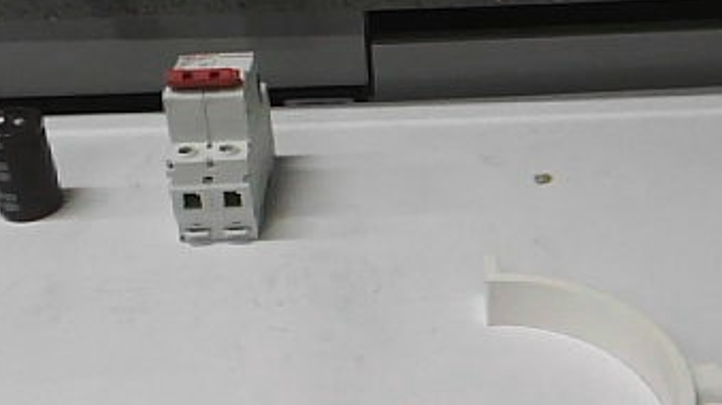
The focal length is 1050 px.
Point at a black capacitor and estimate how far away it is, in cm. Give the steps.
Position in the image: (13, 143)
Edge pixels: (4, 110), (33, 219)
Size in pixels = √((33 - 4)² + (219 - 110)²) = 113 px
Physical size ≈ 5.1 cm
Depth = focal length × physical size / size in pixels = 1050 × 5.1 / 113 = 47.4 cm
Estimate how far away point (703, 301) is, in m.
0.413
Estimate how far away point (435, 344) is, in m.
0.399
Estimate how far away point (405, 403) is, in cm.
37.1
